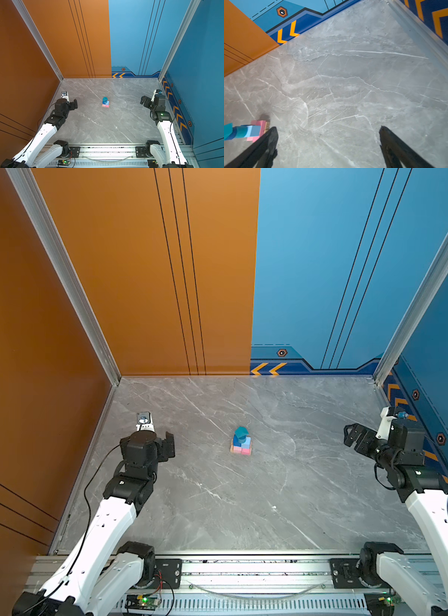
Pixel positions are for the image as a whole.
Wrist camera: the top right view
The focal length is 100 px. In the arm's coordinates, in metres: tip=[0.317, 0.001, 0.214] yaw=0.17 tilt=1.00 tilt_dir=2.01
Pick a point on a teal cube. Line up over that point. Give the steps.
Teal cube: pixel (224, 132)
Going straight down, the gripper lands at: (358, 131)
Gap right in the picture ≈ -0.343 m
Gap up in the picture ≈ -0.001 m
Picture right, in the arm's axes = (cos(yaw), sin(yaw)) = (cos(0.17), sin(0.17)) = (0.986, 0.169)
Picture up, in the arm's axes = (-sin(yaw), cos(yaw)) = (-0.169, 0.986)
Move = gap right × picture right + gap up × picture up = -0.343 × (0.986, 0.169) + (-0.001) × (-0.169, 0.986) = (-0.338, -0.059) m
New position = tip + move = (0.317, 0.001) + (-0.338, -0.059) = (-0.021, -0.058) m
Length of the move = √((-0.338)² + (-0.059)²) = 0.343 m
Lined up before the move (within 0.02 m)? 0.343 ≥ 0.02, so no
